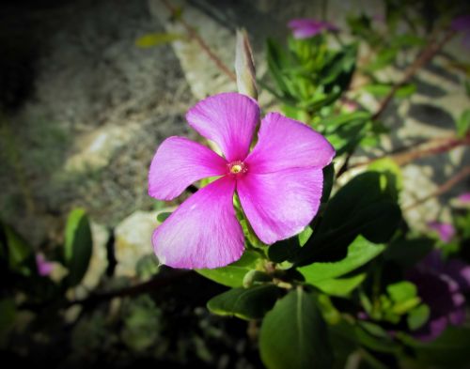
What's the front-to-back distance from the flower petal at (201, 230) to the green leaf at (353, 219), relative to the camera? 2.8 centimeters
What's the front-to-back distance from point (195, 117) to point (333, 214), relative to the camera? 2.5 centimeters
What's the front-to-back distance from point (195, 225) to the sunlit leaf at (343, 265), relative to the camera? 2.4 centimeters
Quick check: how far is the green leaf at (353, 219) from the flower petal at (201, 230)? 4.5 centimeters
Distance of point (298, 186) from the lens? 9.0 centimeters
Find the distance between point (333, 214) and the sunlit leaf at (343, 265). 1.4 centimeters
